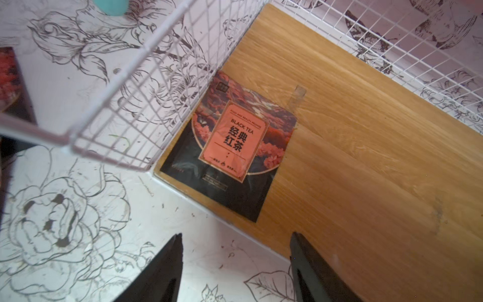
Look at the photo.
- the orange-label tea bag at (229, 152) grasp width: 37mm
- camera depth of the orange-label tea bag at (229, 152): 130mm
